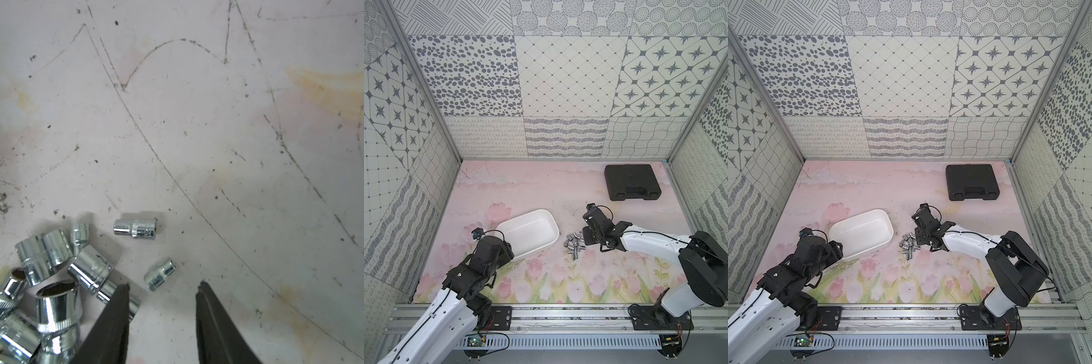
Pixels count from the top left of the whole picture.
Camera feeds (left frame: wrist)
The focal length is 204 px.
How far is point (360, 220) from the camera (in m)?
0.13
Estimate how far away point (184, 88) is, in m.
0.14
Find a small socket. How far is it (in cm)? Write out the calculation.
Position in the image: (160, 275)
Opposite edges: (147, 285), (172, 260)
Span in pixels = √((172 - 147)² + (285 - 260)²) = 35 px
Real span ≈ 2.2 cm
Depth = focal length · real span / span in pixels = 204 · 2.2 / 35 = 12.8 cm
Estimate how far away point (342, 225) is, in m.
0.13
